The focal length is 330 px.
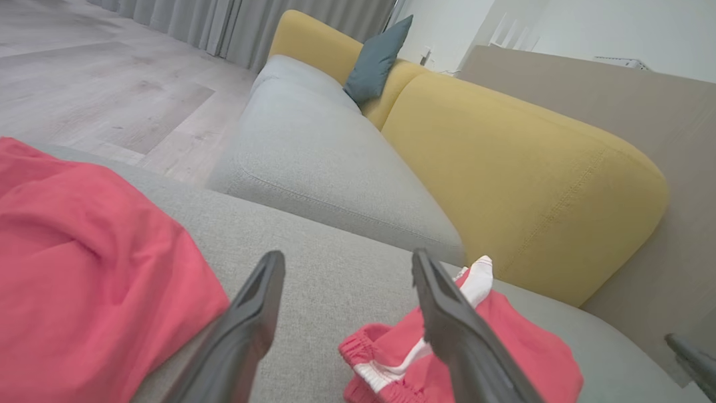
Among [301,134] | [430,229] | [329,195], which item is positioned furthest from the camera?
[301,134]

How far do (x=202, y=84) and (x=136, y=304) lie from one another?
2335 millimetres

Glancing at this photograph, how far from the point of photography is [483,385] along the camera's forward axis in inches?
2.39

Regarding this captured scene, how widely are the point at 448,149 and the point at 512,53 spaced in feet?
2.471

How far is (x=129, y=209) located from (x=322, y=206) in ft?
1.333

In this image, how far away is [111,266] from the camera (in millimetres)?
179

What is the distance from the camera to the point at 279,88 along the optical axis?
1.243m

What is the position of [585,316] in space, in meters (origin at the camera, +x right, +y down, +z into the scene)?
(0.443, 0.224, 0.620)

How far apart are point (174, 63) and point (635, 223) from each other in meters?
2.662

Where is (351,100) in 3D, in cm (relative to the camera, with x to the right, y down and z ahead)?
(-3.6, -57.3, 191.6)

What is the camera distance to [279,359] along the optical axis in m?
0.217

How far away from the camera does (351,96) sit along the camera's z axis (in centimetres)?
197.3

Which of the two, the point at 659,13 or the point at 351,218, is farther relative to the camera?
the point at 659,13

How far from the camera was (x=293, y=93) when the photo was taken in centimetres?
121.4

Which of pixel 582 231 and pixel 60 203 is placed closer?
pixel 60 203

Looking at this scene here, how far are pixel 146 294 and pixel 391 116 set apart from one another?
59.48 inches

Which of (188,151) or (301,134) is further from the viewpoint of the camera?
(188,151)

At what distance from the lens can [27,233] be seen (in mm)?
168

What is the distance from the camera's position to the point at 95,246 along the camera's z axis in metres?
0.178

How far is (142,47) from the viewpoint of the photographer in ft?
7.573

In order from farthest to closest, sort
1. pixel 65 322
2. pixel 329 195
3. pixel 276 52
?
pixel 276 52, pixel 329 195, pixel 65 322

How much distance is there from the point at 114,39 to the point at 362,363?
2.831 metres

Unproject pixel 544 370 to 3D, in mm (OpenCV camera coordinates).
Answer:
(175, 157, 293)
